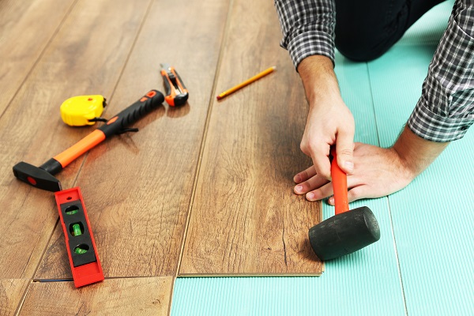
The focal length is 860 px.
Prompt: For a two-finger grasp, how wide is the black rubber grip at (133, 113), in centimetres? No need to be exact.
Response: 3

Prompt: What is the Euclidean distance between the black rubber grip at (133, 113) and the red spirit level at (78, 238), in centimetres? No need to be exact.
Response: 34

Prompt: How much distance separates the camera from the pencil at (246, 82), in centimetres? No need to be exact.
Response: 178

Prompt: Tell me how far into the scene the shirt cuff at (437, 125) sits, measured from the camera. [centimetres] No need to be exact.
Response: 143

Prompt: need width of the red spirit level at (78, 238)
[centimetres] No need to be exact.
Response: 4

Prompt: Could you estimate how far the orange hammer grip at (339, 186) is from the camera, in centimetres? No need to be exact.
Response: 141

